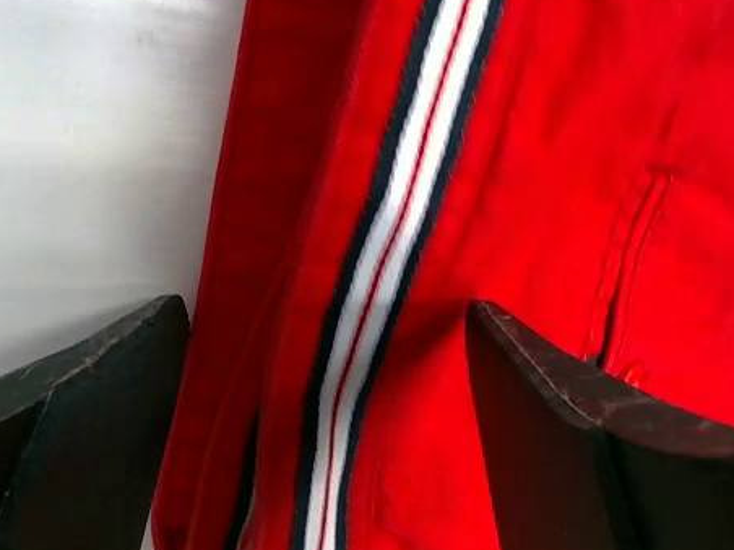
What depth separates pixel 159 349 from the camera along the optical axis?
130mm

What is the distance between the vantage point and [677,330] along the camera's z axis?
208mm

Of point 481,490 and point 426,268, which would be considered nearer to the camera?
point 426,268

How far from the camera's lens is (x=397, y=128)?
0.382ft

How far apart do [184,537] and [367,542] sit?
0.045m

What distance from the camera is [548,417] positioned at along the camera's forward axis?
3.55 inches

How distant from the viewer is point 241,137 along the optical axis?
138 millimetres

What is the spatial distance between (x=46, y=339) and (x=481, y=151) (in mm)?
105

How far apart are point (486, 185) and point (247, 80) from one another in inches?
2.21

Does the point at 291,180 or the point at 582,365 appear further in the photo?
the point at 291,180

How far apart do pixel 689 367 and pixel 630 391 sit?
14.4 cm

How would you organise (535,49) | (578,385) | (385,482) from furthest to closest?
(385,482) → (535,49) → (578,385)

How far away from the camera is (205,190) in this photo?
0.485 feet

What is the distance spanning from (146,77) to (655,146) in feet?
0.427

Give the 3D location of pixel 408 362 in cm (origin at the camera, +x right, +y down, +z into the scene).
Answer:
(0.9, 2.0, 14.8)

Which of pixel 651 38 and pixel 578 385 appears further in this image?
pixel 651 38

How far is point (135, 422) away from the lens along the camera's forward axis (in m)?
0.116

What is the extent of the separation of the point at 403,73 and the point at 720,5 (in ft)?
0.316

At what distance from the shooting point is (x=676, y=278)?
198 mm

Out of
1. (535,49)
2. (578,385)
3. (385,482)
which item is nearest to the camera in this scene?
(578,385)

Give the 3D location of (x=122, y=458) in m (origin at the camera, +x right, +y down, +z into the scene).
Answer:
(-0.042, 0.032, 0.110)

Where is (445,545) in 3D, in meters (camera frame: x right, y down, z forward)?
(0.021, 0.073, 0.175)

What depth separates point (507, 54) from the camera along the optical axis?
125 mm
